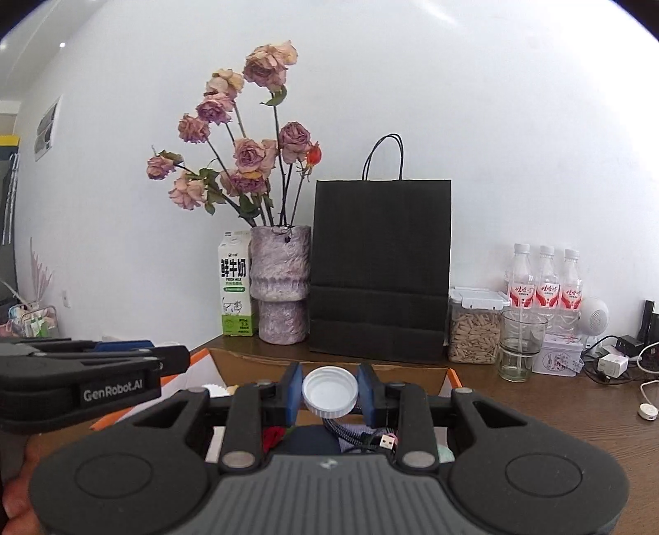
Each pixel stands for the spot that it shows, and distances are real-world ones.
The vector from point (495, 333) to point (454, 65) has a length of 58.2 cm.
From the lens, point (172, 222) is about 79.1 cm away.
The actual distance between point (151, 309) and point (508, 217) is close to 103.5 cm.
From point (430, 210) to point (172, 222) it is 70.2 cm.
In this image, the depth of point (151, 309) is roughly 88.5 cm.
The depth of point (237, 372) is 40.6 cm.
